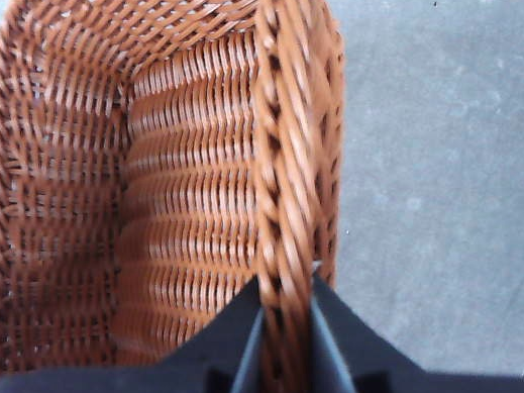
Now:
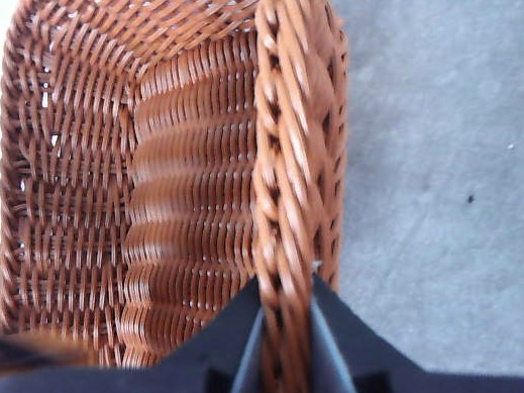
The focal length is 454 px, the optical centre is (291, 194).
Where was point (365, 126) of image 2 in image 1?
hidden
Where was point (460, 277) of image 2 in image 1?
hidden
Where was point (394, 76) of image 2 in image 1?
hidden
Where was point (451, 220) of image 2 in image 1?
hidden
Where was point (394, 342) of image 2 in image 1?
hidden
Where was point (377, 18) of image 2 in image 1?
hidden
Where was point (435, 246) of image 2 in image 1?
hidden
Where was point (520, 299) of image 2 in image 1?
hidden
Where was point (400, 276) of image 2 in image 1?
hidden
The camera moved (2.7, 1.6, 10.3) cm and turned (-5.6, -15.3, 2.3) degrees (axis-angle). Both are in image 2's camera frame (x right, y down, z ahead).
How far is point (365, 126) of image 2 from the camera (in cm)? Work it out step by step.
Same point in image 1: hidden, so can't triangulate
Depth: about 27.8 cm
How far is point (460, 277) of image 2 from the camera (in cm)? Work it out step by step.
Same point in image 1: hidden, so can't triangulate
Depth: about 23.5 cm
